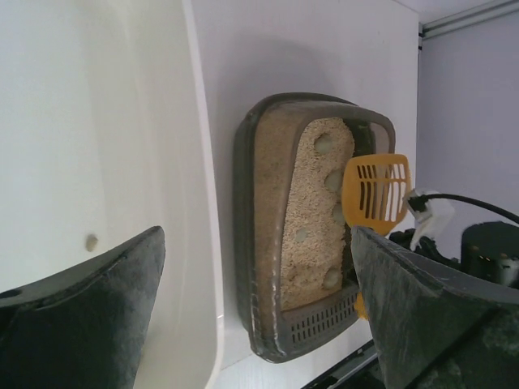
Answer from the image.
Operator: If I push the white tub @ (105, 145) from its left side, will it move toward the centre or away from the centre of the photo?
Robot: toward the centre
Operator: If the right half of the photo were blacked out, could you still see the part of the white tub @ (105, 145)?
Robot: yes
